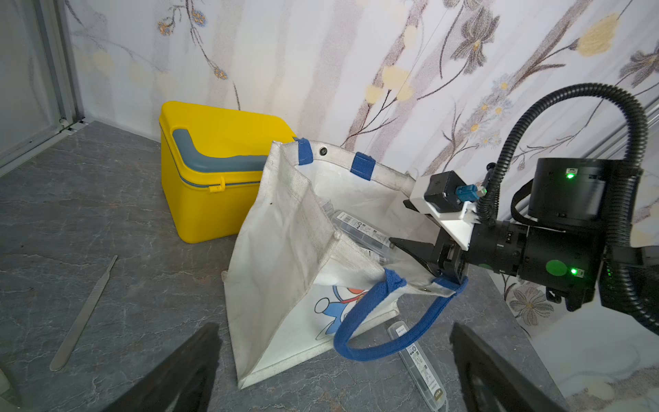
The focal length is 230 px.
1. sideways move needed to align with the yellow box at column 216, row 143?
About 6in left.
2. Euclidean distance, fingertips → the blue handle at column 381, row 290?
About 4in straight-line.
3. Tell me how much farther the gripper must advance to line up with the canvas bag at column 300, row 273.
About 4in, forward only.
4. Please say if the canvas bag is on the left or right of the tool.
Left, as far as I can tell.
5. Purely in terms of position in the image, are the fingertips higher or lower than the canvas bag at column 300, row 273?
In the image, the fingertips appear lower than the canvas bag at column 300, row 273.
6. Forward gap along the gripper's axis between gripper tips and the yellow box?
10in along the approach axis.
